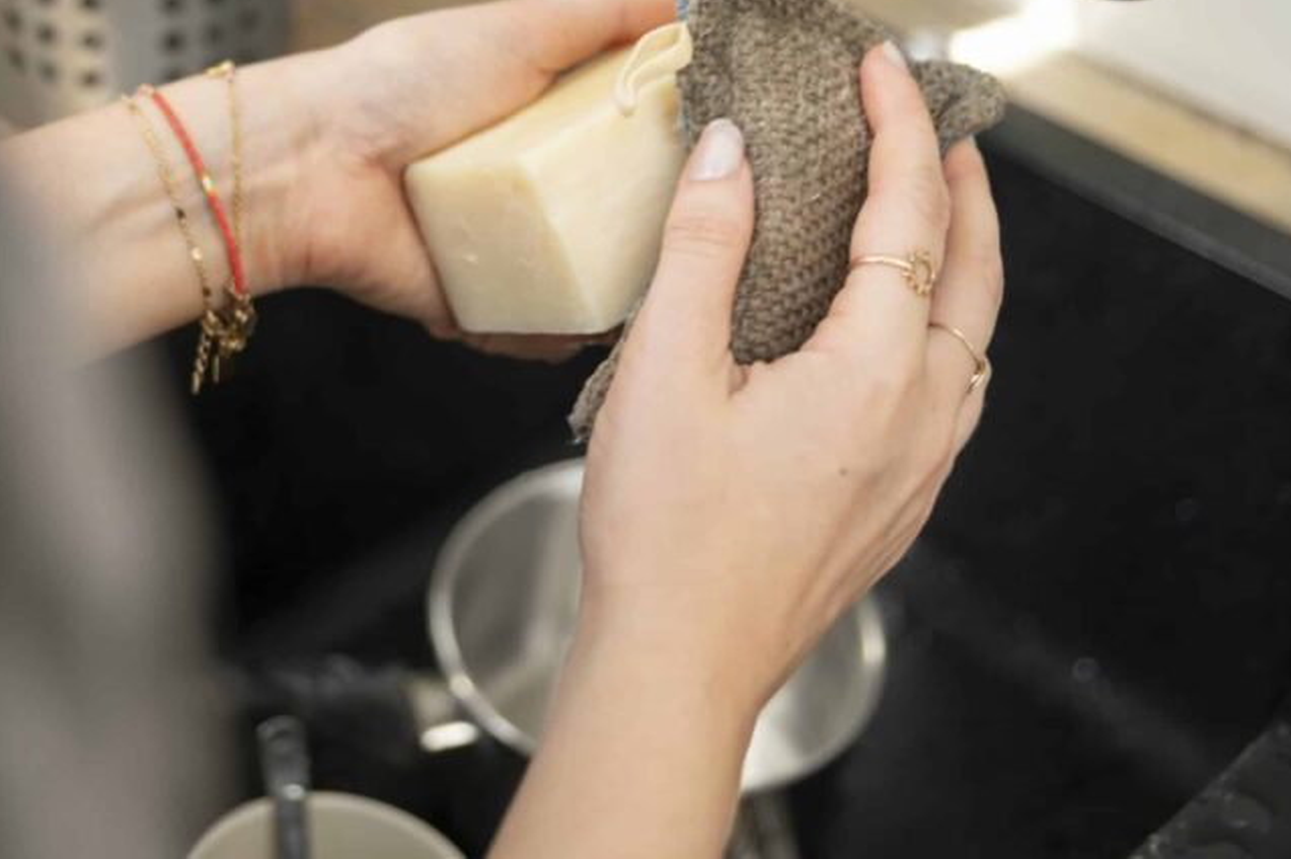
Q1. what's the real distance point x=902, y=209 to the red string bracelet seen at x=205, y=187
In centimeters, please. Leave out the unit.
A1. 19.4

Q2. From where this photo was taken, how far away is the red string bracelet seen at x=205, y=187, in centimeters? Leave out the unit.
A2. 85.7

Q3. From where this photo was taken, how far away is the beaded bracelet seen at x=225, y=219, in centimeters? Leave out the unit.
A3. 86.1

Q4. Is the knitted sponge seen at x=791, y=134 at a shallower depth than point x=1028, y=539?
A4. Yep

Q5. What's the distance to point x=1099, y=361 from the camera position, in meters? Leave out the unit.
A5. 0.957

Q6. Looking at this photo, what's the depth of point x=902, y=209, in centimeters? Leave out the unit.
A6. 78.4

